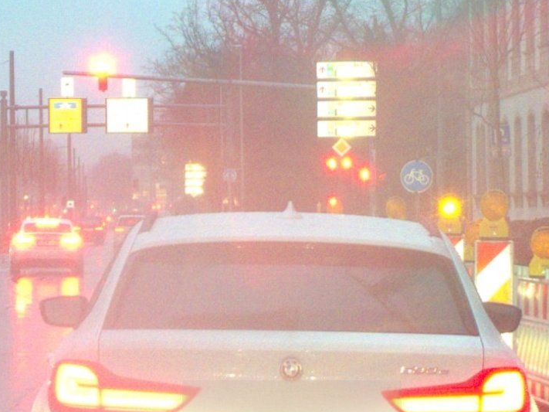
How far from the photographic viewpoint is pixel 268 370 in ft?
27.1

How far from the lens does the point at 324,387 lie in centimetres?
824

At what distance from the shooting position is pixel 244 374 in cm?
828

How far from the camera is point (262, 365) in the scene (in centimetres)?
828

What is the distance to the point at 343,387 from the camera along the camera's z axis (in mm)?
8250

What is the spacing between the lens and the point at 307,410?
8266 millimetres

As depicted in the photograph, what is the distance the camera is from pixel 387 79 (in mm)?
76684

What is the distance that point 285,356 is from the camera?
327 inches

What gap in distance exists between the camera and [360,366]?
8299 mm

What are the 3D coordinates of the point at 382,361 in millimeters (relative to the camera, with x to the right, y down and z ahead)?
(339, 485, 8297)

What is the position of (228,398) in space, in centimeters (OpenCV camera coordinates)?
(-14, 60, 827)
